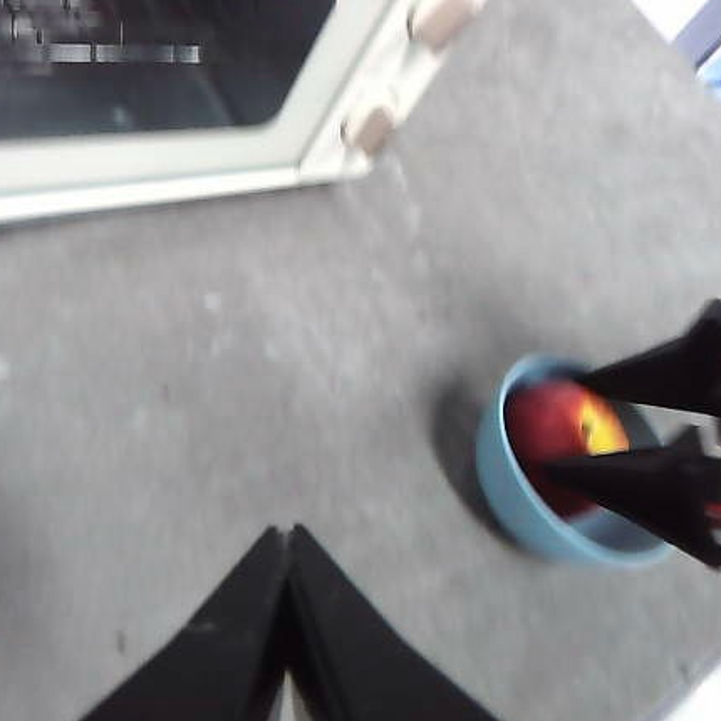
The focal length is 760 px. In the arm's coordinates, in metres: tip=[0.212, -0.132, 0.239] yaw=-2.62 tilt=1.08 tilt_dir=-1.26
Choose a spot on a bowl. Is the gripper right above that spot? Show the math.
Bowl: at (527, 522)
Where the gripper would land: below the picture
Offset right in the picture ~ 0.207 m
Offset up in the picture ~ 0.133 m
Picture right, in the arm's axes = (cos(yaw), sin(yaw)) = (cos(-2.62), sin(-2.62)) = (-0.867, -0.498)
Picture up, in the arm's axes = (-sin(yaw), cos(yaw)) = (0.498, -0.867)
Move = offset right * picture right + offset up * picture up = 0.207 * (-0.867, -0.498) + 0.133 * (0.498, -0.867) = (-0.113, -0.218) m
Target = tip + move = (0.212, -0.132) + (-0.113, -0.218) = (0.099, -0.350) m
Length of the move = sqrt((-0.113)**2 + (-0.218)**2) = 0.246 m
Lined up (within 0.02 m)? 0.246 >= 0.02, so no
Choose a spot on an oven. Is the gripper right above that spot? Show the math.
Oven: at (76, 77)
Where the gripper would land: below the picture
Offset right in the picture ~ -0.062 m
Offset up in the picture ~ 0.252 m
Picture right, in the arm's axes = (cos(yaw), sin(yaw)) = (cos(-2.62), sin(-2.62)) = (-0.867, -0.498)
Picture up, in the arm's axes = (-sin(yaw), cos(yaw)) = (0.498, -0.867)
Move = offset right * picture right + offset up * picture up = -0.062 * (-0.867, -0.498) + 0.252 * (0.498, -0.867) = (0.179, -0.188) m
Target = tip + move = (0.212, -0.132) + (0.179, -0.188) = (0.391, -0.320) m
Length of the move = sqrt(0.179**2 + (-0.188)**2) = 0.260 m
Lined up (within 0.02 m)? 0.260 >= 0.02, so no
